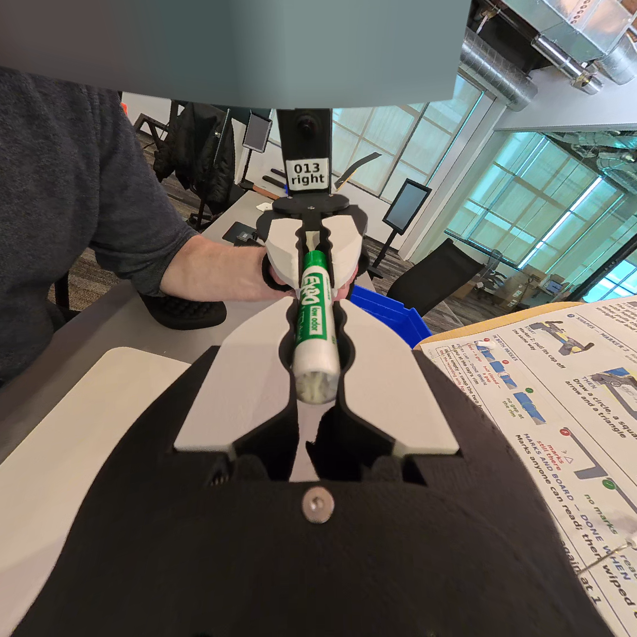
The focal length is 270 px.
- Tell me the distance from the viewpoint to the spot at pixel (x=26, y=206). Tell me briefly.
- The depth is 0.229 meters.
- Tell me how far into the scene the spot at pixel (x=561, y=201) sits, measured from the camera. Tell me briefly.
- Roughly 4.890 meters from the viewpoint.
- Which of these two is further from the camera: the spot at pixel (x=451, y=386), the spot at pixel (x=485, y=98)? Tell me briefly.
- The spot at pixel (x=485, y=98), by depth.
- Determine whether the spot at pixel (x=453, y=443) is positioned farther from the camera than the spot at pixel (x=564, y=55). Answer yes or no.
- no
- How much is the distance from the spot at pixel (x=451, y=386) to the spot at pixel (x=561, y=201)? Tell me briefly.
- They're about 6.878 meters apart.
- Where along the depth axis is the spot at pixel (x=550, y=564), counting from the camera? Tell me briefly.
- The spot at pixel (x=550, y=564) sits about 0.046 meters away.
